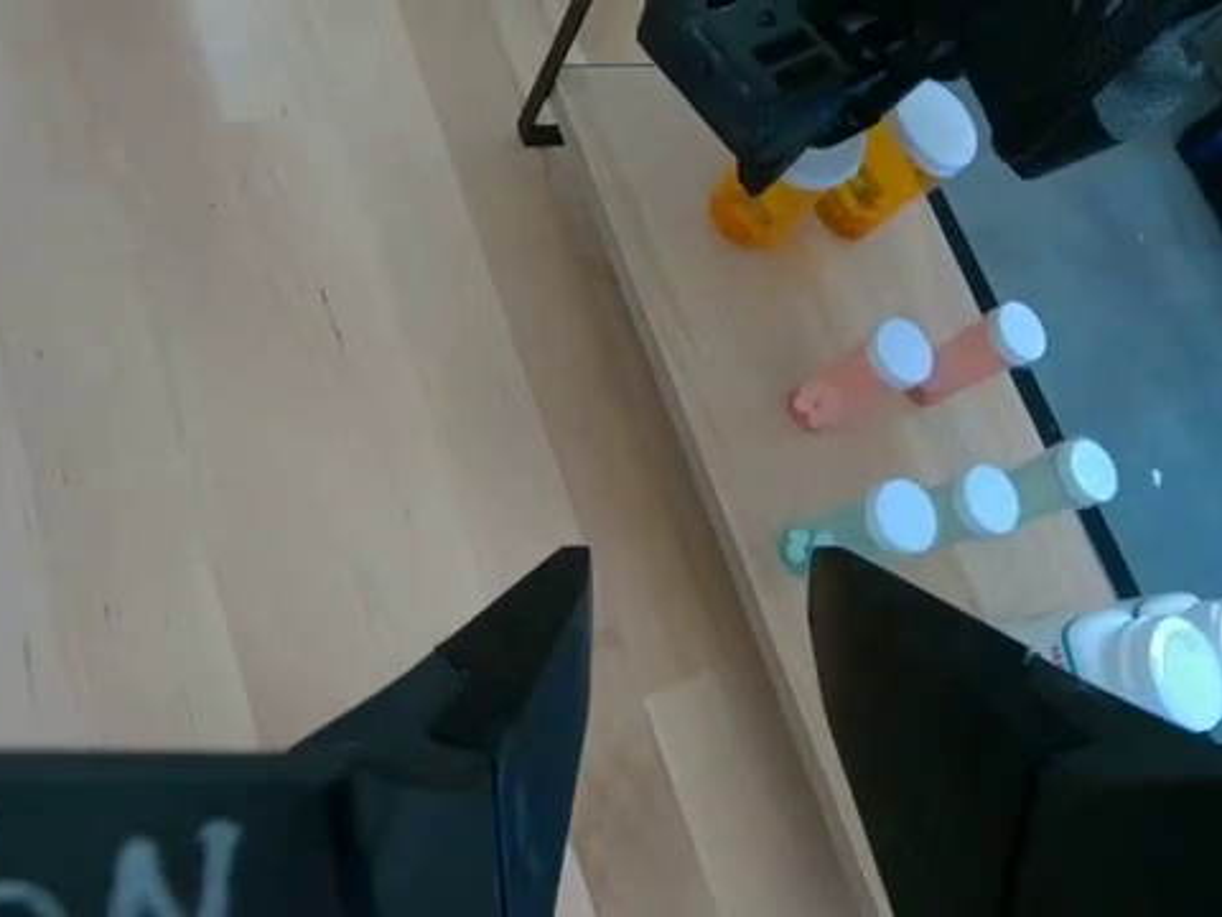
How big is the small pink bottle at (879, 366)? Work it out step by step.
Actual size ~ 6.6 cm
Endpoints: (794, 419), (926, 338)
Size in pixels = sqrt((926 - 794)**2 + (419 - 338)**2) = 155 px
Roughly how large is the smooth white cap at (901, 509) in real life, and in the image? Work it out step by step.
Actual size ~ 2.5 cm
Endpoints: (901, 480), (901, 551)
Size in pixels = 551 - 480 = 71 px
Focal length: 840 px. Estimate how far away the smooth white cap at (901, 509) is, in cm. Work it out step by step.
Depth = focal length * actual size / size in pixels = 840 * 2.5 / 71 = 29.6 cm
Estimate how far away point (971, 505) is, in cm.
30.1
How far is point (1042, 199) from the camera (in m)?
2.04
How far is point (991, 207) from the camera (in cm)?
195.5
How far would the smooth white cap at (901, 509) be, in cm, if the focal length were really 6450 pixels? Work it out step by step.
Depth = focal length * actual size / size in pixels = 6450 * 2.5 / 71 = 227.1 cm
